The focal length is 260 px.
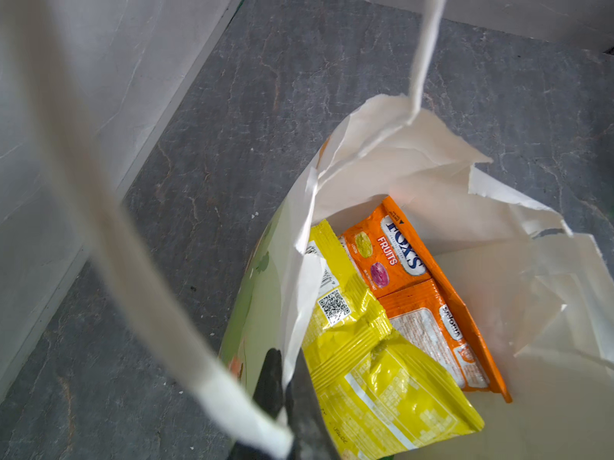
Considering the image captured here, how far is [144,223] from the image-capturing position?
38.0 cm

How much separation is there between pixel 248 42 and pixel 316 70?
0.15 m

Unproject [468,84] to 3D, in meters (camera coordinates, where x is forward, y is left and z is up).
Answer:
(0.454, -0.273, 0.234)

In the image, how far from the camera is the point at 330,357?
0.15 m

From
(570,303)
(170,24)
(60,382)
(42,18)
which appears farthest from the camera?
(170,24)

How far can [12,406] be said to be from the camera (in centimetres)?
31.4

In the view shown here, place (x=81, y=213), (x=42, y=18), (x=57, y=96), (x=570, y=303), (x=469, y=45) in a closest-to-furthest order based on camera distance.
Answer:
1. (x=570, y=303)
2. (x=42, y=18)
3. (x=57, y=96)
4. (x=81, y=213)
5. (x=469, y=45)

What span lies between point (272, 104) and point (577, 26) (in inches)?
22.66

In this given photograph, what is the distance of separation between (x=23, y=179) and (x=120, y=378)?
0.860 ft

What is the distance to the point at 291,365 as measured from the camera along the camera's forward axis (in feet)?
0.26

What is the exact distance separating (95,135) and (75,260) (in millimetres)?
180

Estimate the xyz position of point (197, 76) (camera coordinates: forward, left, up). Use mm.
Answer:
(454, 207, 269)

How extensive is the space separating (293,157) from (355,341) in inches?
12.34

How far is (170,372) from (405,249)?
1.071ft

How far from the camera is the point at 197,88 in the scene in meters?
0.45

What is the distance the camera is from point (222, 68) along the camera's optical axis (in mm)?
459

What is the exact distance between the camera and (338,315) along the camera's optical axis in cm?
15.9

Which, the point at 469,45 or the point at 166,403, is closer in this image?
the point at 166,403

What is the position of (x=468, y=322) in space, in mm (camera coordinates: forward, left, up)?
(177, -102, -55)

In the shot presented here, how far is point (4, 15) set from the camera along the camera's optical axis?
0.22 meters

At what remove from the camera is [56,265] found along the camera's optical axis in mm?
354

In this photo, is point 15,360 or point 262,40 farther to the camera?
point 262,40

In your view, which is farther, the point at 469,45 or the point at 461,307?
the point at 469,45
